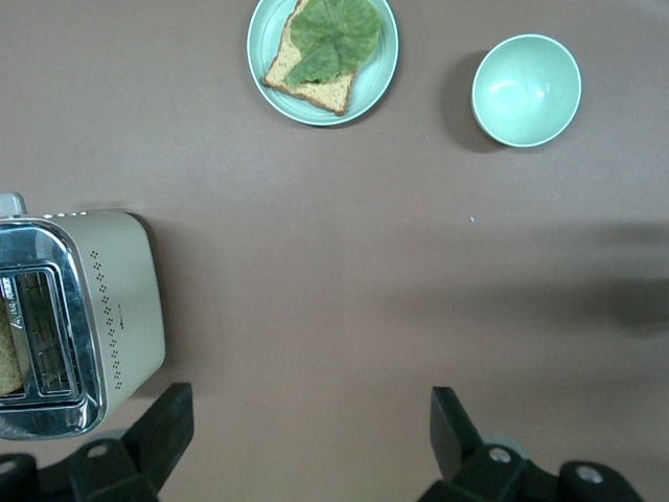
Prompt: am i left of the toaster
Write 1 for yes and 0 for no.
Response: 0

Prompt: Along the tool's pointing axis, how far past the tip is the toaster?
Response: approx. 26.7 centimeters

